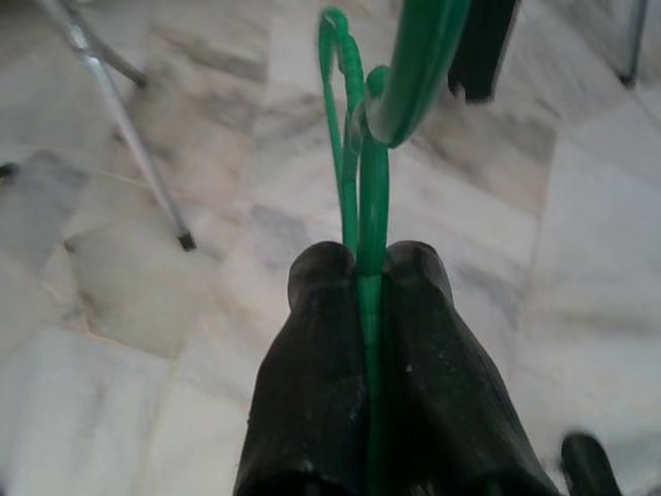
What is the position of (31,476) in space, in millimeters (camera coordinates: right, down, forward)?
(-453, 345, 623)

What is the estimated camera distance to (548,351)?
0.704 m

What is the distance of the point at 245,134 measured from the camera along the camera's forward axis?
886 mm

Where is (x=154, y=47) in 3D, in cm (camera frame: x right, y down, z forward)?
(-42.7, -48.4, 99.2)

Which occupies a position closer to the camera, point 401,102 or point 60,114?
point 401,102

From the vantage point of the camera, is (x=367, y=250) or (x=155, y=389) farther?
(x=155, y=389)

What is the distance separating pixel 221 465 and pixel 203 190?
1.638 ft

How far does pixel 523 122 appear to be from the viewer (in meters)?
0.908

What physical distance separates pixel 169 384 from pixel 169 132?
1.717 feet

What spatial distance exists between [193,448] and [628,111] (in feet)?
3.643

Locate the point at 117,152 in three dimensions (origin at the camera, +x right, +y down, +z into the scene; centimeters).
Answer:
(-45.0, -20.1, 86.7)

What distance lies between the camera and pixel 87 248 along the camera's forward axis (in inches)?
31.30

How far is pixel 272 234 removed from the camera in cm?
79.1

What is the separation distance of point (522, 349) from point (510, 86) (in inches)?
23.76

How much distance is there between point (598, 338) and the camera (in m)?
0.717

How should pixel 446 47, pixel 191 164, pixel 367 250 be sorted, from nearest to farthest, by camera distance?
1. pixel 446 47
2. pixel 367 250
3. pixel 191 164

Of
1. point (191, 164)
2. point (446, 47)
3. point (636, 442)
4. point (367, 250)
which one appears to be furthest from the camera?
point (191, 164)

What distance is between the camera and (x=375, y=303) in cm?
8.2

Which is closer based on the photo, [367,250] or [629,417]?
[367,250]

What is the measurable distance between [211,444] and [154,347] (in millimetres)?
189

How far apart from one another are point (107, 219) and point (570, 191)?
0.932 meters

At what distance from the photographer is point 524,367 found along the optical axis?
69.1cm

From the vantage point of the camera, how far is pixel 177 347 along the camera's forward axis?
27.61 inches
